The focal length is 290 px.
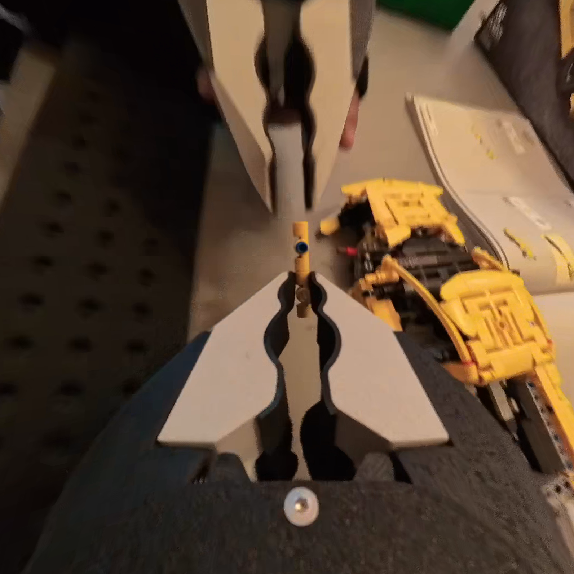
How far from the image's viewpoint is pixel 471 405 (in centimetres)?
6.6

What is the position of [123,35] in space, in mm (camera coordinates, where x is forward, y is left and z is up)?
(247, 123, 192)

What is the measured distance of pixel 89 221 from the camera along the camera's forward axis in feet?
0.58

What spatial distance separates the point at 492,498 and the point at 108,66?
0.31 meters

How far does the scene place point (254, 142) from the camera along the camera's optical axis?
0.454 feet

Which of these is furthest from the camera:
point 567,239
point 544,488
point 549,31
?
point 549,31

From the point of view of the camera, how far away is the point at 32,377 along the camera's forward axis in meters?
0.14

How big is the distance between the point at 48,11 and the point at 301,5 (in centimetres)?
22.3

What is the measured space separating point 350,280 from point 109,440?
191mm

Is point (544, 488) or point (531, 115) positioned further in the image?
point (531, 115)

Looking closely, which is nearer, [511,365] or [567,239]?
[511,365]

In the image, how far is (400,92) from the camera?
355mm

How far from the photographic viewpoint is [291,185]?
256 mm

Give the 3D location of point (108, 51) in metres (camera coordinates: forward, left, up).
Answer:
(0.236, 0.129, 0.171)

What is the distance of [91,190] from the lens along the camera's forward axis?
186mm

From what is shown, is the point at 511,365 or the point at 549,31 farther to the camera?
the point at 549,31

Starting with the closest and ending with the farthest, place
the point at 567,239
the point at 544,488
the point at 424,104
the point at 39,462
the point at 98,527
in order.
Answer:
1. the point at 98,527
2. the point at 39,462
3. the point at 544,488
4. the point at 567,239
5. the point at 424,104

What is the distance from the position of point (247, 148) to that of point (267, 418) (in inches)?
4.75

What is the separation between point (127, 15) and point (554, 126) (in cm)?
48.7

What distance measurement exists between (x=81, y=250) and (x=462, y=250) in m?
0.25

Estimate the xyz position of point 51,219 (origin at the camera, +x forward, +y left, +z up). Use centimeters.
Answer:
(17.2, 12.8, 3.6)

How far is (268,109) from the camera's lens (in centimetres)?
14.0

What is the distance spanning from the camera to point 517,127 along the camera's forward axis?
1.243ft
